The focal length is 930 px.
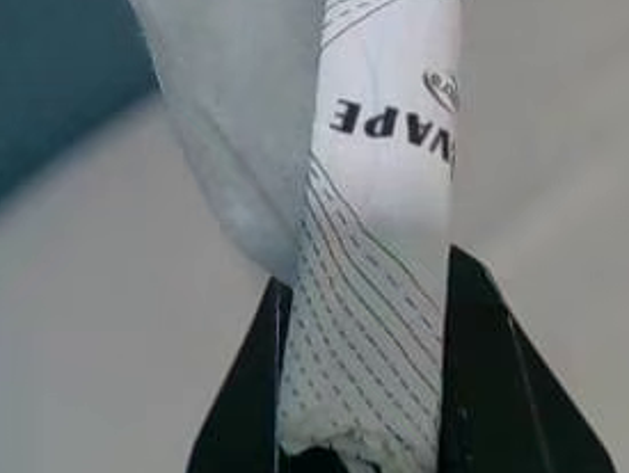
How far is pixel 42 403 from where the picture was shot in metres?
0.347

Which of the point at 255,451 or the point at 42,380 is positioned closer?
the point at 255,451

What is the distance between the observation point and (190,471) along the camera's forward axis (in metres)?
0.068

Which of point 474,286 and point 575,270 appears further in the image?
point 575,270

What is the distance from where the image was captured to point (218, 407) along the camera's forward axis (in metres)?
0.072

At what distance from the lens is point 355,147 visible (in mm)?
83

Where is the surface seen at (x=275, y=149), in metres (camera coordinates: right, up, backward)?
(-0.005, 0.011, -0.111)

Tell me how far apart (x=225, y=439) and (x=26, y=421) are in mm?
294

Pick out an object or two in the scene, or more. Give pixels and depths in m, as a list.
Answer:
- flattened wrapper (389,33): 0.093 m

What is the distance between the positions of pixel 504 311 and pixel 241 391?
0.081 ft

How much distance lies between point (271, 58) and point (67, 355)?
26.8cm

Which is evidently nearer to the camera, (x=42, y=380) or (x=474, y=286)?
(x=474, y=286)

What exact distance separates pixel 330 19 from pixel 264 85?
20mm

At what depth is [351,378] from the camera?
2.83 inches

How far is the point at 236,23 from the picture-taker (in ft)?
0.393

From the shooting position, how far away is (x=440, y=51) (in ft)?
0.309

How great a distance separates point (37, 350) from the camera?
0.369 metres

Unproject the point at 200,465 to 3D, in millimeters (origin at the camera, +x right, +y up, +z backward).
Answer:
(-8, -16, -69)
